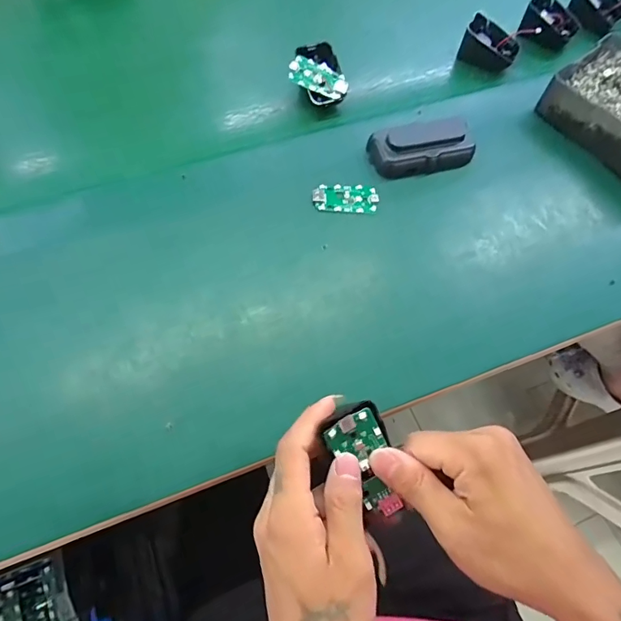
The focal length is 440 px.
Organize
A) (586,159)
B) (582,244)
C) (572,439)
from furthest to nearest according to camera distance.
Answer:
(572,439) → (586,159) → (582,244)

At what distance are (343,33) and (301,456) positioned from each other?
2.715 ft

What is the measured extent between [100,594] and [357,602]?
11.57 inches

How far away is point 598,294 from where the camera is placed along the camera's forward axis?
422mm

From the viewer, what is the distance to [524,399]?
1107 mm

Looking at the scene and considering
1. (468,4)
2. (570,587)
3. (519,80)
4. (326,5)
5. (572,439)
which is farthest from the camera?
(572,439)

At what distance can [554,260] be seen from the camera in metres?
0.429

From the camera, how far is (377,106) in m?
0.505

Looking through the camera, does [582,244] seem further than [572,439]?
No

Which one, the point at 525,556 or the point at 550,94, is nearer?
the point at 525,556

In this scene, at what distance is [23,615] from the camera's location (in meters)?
0.371

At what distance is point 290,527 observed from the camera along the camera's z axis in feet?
0.760

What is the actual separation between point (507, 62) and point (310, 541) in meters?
0.564

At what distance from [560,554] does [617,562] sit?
0.986 meters

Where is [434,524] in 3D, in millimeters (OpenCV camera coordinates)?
(69, 119, 244)

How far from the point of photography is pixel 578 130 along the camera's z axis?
1.564 ft

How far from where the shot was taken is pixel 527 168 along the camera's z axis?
1.531ft

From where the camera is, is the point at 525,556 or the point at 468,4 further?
the point at 468,4

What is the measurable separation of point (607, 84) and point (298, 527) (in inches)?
22.46

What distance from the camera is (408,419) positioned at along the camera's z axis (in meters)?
1.058

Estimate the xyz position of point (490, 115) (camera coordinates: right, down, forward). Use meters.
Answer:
(0.202, -0.220, 0.494)

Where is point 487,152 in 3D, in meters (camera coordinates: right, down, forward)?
(0.187, -0.166, 0.463)

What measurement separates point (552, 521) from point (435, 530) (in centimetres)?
6.1
